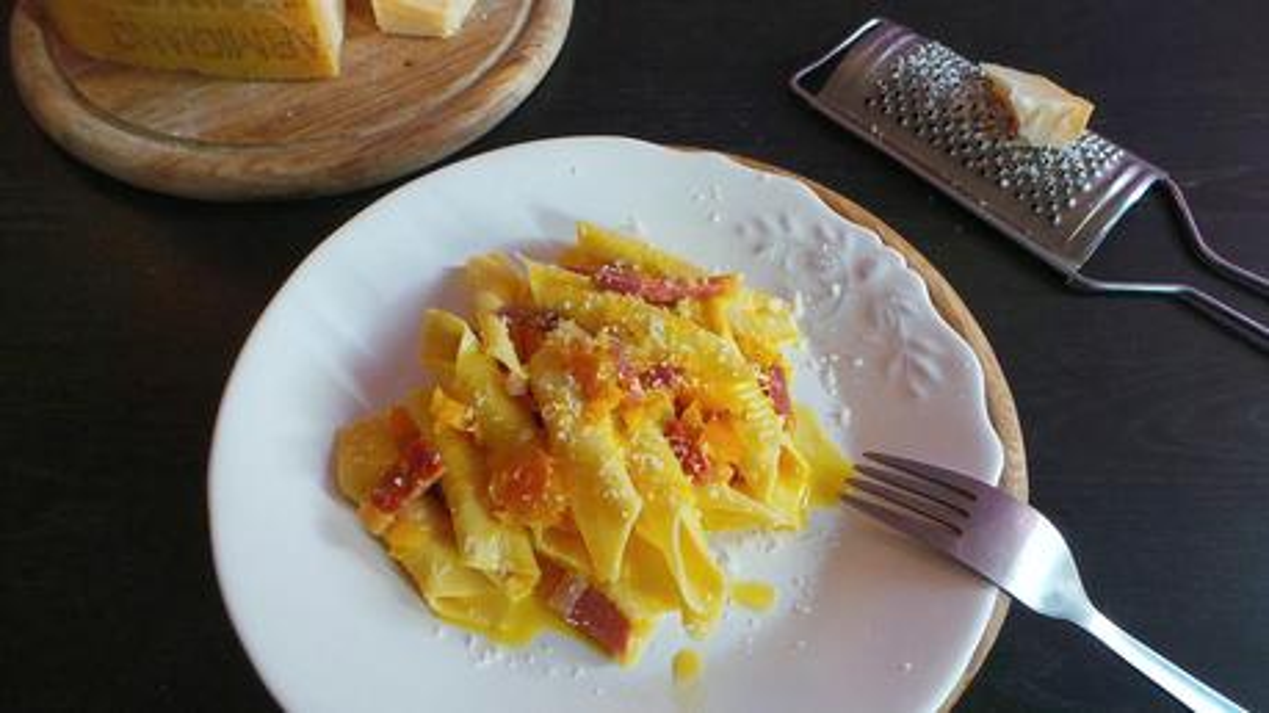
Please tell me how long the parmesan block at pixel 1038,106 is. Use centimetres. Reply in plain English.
The overall length of the parmesan block at pixel 1038,106 works out to 4.6 cm.
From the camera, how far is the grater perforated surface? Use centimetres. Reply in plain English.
The estimated depth of the grater perforated surface from the camera is 68.6 cm.
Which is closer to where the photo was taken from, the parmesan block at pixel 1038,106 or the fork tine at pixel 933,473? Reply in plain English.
Of the two, the parmesan block at pixel 1038,106 and the fork tine at pixel 933,473, the one nearest the camera is the fork tine.
